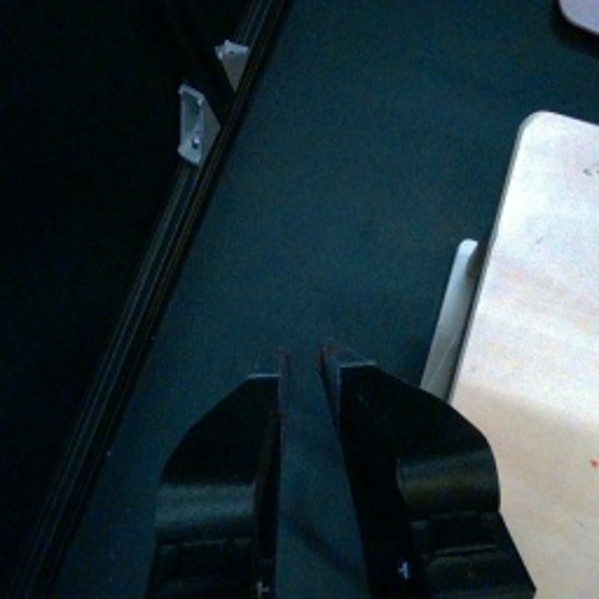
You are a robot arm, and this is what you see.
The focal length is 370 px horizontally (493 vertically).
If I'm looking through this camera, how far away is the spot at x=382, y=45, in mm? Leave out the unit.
260
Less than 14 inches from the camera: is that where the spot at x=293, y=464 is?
yes
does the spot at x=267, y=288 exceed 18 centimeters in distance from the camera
yes
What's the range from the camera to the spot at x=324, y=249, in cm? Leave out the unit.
24.2
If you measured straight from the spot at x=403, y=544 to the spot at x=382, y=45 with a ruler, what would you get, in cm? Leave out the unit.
25.7
